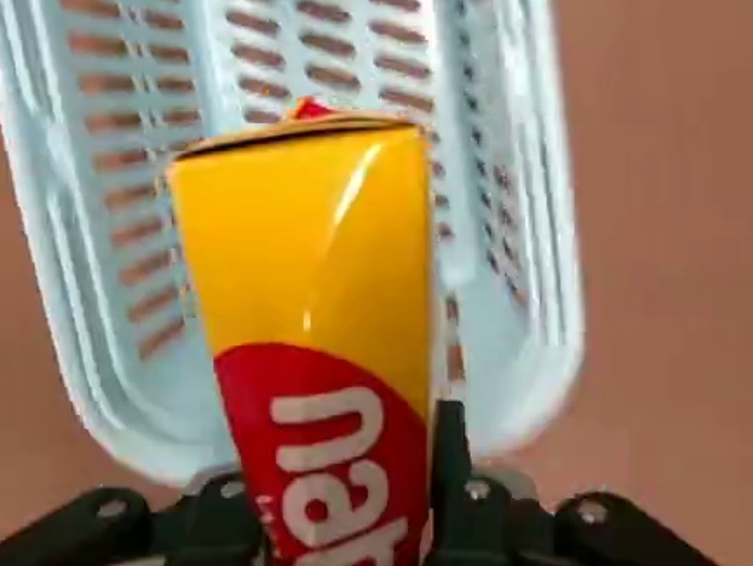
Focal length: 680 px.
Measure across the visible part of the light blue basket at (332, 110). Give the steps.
Physical span ~ 23.4 cm
Edges: (7, 145), (558, 87)
Apparent span = sqrt((558 - 7)**2 + (145 - 87)**2) = 554 px
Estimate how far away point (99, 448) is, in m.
0.50
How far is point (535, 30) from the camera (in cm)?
27.4
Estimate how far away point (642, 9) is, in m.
0.44
